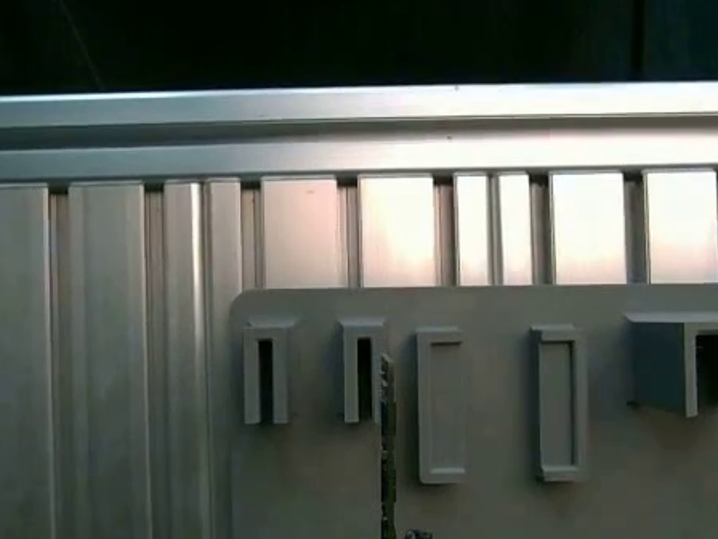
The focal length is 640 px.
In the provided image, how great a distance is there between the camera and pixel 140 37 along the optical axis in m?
1.02

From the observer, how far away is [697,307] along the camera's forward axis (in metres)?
0.26

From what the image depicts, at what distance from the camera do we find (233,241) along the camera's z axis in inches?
10.10

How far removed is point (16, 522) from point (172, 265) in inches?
4.76

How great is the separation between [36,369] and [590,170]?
0.787ft

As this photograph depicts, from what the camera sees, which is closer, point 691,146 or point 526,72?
point 691,146

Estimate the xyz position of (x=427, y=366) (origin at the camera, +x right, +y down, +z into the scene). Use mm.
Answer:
(26, 37, 239)

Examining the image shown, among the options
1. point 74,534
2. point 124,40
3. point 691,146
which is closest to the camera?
point 74,534

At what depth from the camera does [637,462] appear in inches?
9.87

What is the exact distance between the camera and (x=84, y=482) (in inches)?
9.71

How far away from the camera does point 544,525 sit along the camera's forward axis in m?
0.25

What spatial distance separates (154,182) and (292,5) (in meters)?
0.87

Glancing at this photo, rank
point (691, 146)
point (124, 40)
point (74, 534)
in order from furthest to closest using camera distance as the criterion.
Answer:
1. point (124, 40)
2. point (691, 146)
3. point (74, 534)

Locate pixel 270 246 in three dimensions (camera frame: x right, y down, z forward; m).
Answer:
(-0.036, -0.009, 0.257)

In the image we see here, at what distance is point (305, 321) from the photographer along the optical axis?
0.25m

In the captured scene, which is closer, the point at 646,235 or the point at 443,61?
the point at 646,235

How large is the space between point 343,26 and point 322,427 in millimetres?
909

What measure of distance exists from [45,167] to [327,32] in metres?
0.85

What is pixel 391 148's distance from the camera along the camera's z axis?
26.2 centimetres

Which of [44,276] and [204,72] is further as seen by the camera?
[204,72]

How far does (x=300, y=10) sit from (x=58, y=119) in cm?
85.8

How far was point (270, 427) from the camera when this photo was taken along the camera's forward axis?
246 mm

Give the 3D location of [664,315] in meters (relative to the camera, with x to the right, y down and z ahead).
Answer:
(0.121, 0.018, 0.254)
